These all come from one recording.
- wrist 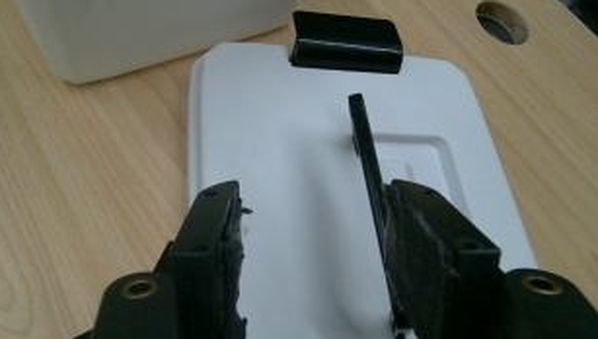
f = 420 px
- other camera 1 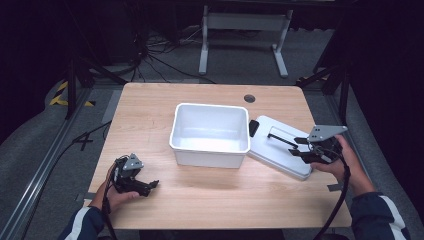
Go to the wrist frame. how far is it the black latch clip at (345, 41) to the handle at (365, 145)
about 66 mm
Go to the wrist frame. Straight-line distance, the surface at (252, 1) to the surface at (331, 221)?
about 135 mm
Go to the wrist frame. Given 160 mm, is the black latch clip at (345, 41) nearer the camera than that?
no
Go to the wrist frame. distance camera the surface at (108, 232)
about 201 mm
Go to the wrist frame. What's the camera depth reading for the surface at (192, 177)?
about 209 mm
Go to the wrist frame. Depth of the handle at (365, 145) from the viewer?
about 216 mm
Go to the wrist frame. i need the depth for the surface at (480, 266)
about 72 mm
